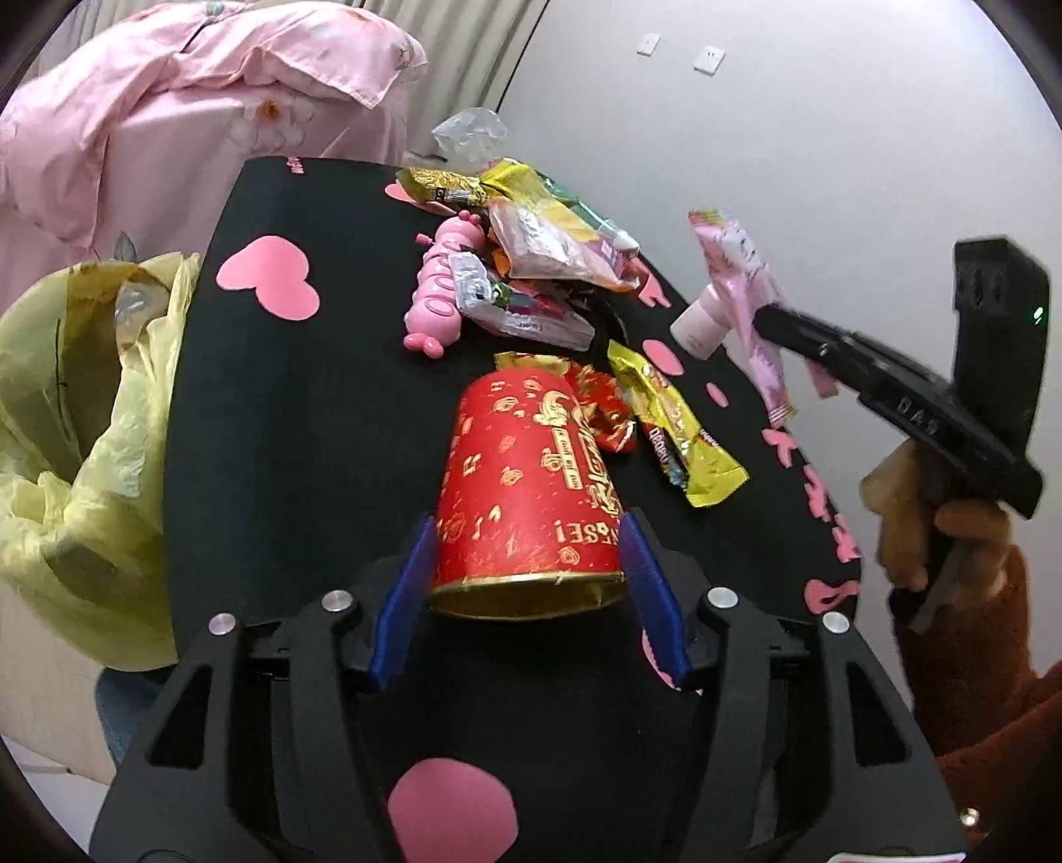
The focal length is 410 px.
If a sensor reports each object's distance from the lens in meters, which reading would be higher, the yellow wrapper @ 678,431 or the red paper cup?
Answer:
the yellow wrapper
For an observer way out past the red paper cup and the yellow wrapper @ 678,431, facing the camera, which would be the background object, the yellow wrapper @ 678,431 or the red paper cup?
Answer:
the red paper cup
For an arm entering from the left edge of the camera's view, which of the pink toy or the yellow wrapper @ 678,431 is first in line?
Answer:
the pink toy
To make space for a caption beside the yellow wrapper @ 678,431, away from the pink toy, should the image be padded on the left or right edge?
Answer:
right
